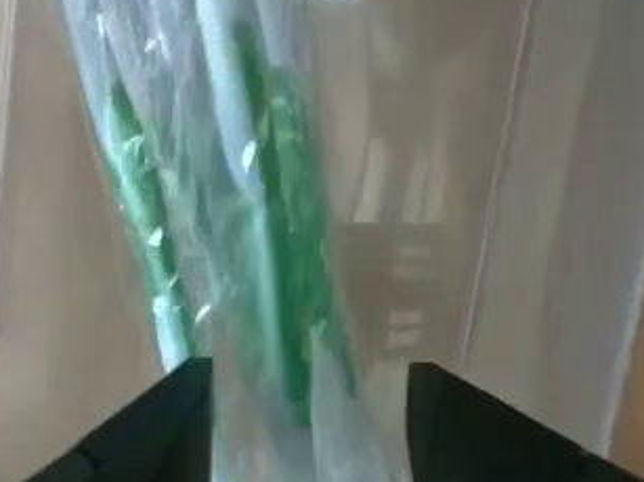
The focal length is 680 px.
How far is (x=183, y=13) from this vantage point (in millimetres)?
149

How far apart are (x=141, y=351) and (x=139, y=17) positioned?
0.260 ft

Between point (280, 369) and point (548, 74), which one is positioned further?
point (548, 74)

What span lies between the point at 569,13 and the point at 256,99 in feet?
0.262

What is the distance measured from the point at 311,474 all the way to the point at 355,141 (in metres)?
0.079

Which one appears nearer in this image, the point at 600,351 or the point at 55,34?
the point at 55,34

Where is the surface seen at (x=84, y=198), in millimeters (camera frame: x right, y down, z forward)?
(-58, -11, 162)

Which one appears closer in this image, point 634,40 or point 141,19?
point 141,19

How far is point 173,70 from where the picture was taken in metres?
0.150

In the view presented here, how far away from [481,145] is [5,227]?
0.389 feet

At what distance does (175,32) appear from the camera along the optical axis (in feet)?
0.490

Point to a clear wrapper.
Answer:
(267, 218)

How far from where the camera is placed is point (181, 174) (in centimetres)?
14.9

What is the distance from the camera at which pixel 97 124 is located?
0.518 feet

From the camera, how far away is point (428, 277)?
0.174 meters

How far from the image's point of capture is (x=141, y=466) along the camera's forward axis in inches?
2.66

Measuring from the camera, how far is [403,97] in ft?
0.556

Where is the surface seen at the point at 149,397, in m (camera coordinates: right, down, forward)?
(-0.023, 0.021, 0.087)
